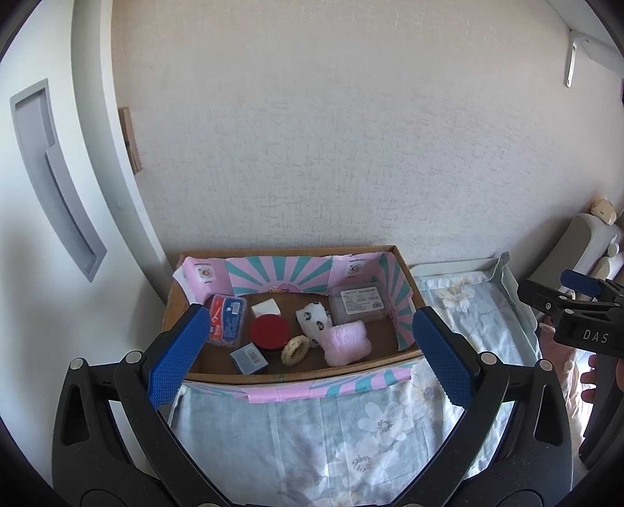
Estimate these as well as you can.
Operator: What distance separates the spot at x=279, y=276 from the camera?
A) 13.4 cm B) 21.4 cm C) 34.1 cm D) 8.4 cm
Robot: C
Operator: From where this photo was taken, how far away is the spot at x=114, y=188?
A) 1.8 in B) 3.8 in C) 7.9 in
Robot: C
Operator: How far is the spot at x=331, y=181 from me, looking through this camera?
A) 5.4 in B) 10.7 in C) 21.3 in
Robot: B
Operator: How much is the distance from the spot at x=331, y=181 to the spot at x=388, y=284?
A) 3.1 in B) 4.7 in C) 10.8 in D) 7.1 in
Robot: D
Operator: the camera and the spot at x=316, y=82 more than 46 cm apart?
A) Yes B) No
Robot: B
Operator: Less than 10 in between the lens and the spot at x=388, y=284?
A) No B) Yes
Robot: A
